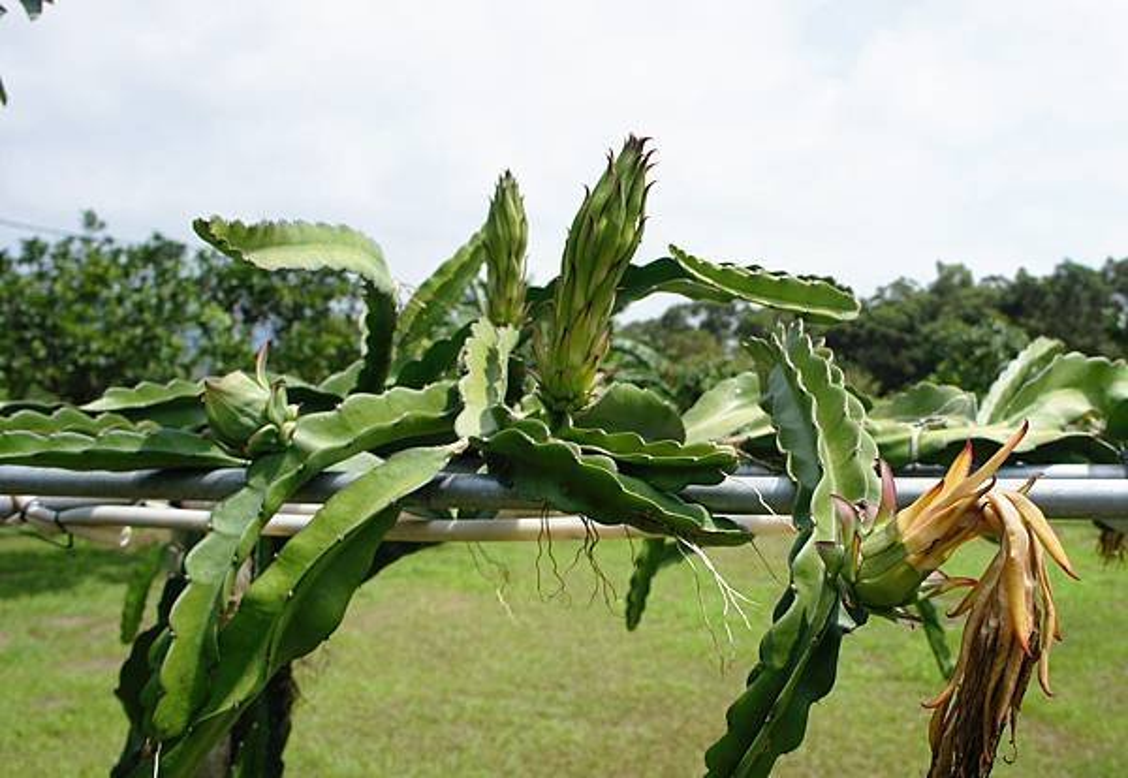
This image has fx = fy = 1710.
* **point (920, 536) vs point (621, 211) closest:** point (920, 536)
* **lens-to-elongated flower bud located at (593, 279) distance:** 1.52 m
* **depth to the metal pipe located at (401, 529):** 1.57 m
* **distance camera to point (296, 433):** 1.48 m
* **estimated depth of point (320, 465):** 1.48 m
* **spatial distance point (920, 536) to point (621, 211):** 0.41 m
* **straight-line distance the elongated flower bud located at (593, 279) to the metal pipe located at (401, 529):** 0.29 m
